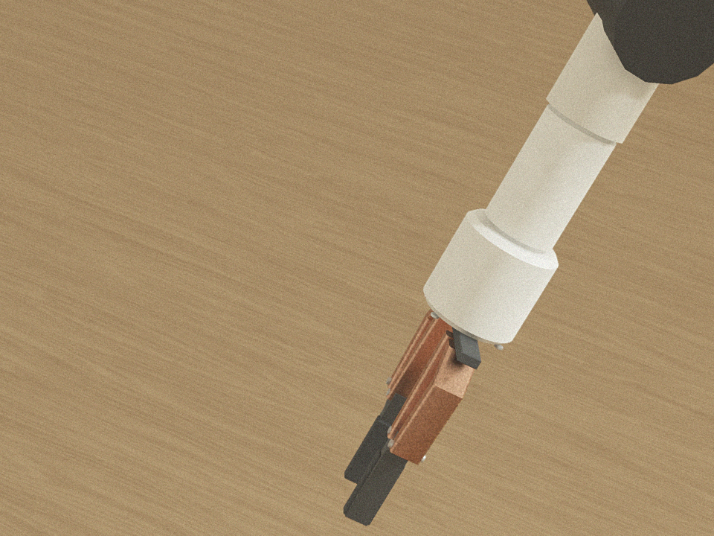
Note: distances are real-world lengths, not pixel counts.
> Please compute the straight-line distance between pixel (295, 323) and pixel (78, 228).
0.599 m
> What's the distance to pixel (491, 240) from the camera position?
0.725 m
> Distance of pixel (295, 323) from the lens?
3.075 m
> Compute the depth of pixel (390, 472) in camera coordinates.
0.771 m
